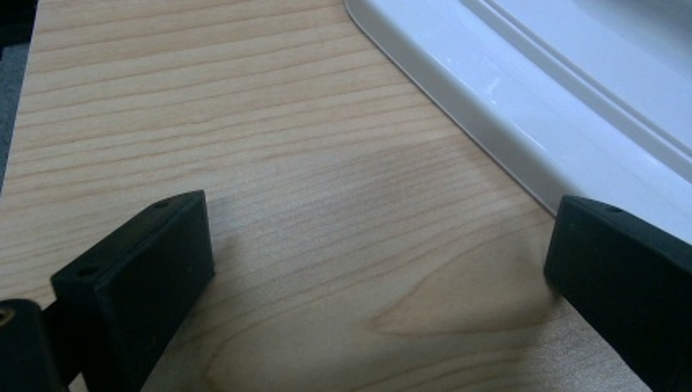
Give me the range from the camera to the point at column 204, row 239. 82 mm.
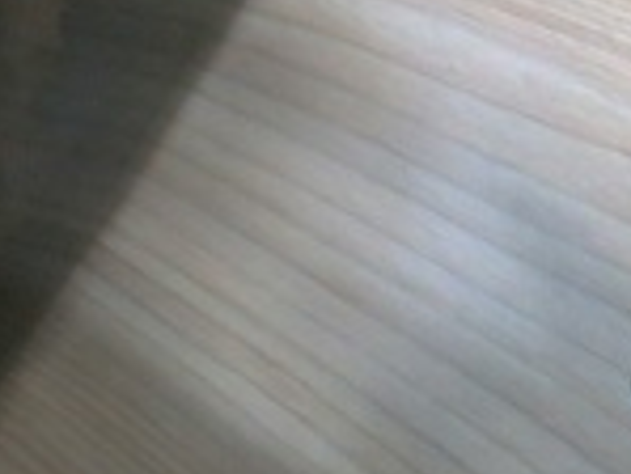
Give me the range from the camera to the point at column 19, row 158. 164 mm.
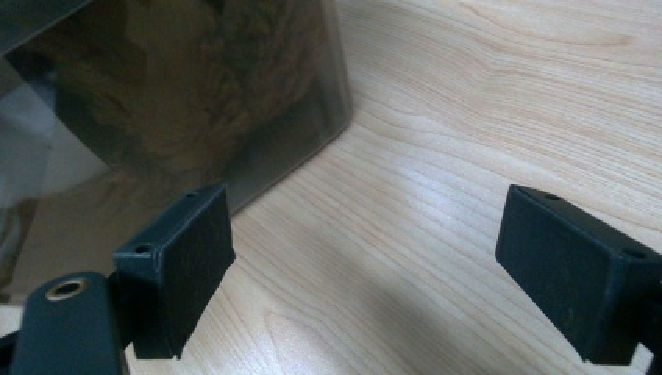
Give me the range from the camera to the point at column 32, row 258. 118 mm.
